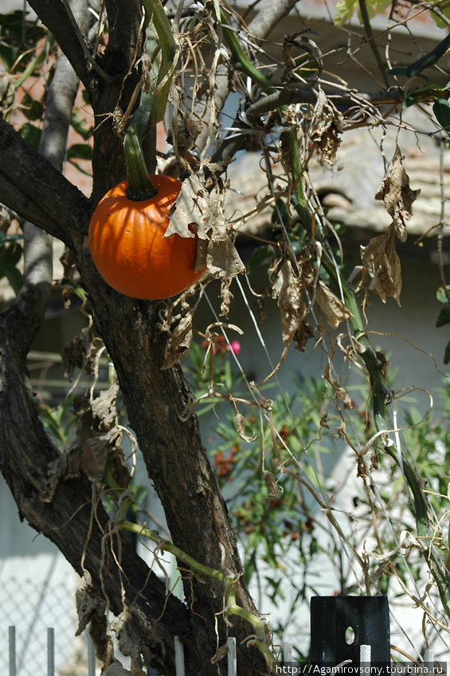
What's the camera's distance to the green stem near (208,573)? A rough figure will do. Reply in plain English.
Estimated at 1.9 metres.
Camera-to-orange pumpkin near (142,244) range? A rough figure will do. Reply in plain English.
The camera is 1.7 metres from the orange pumpkin near (142,244).
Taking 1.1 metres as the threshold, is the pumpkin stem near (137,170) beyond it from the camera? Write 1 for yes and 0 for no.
1
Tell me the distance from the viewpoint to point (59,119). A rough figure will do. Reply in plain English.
Roughly 2.7 metres from the viewpoint.
